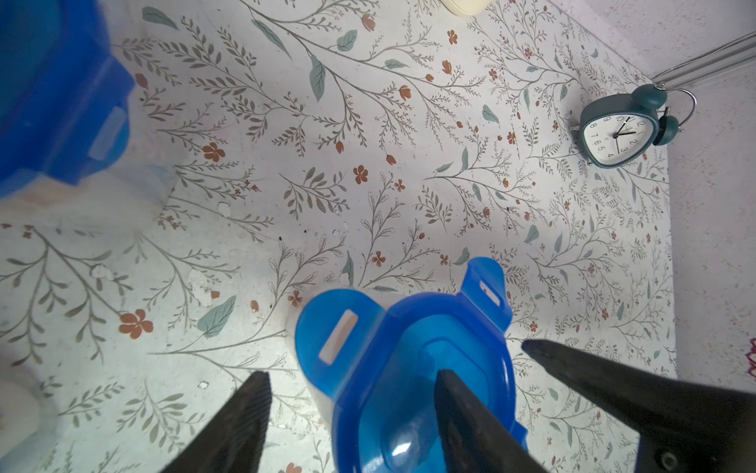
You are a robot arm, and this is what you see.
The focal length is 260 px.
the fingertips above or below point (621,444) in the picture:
above
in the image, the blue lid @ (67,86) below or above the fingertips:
above
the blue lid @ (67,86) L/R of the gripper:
left
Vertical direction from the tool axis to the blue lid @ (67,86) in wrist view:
up
